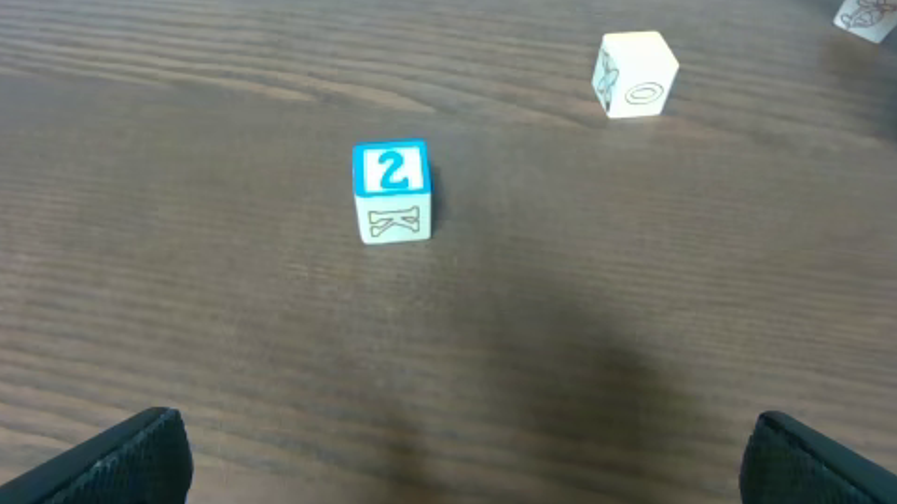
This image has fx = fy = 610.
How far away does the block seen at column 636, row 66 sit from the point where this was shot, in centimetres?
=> 29.0
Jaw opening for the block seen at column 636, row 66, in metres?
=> 0.041
